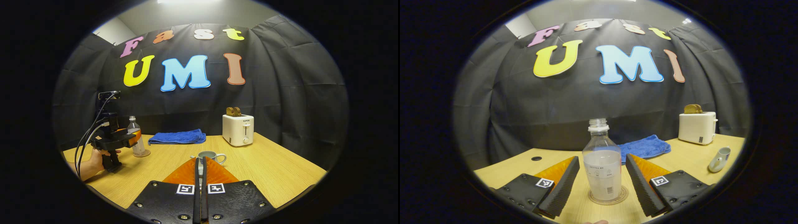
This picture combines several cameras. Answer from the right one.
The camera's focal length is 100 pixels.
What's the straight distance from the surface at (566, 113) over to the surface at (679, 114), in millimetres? about 652 mm
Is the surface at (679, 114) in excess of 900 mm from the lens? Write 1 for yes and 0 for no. 0
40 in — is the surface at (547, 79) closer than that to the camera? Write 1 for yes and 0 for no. 1
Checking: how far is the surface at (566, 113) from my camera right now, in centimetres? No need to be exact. about 50 cm
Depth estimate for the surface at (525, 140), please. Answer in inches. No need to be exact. about 21 in
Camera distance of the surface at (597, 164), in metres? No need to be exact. about 0.13 m
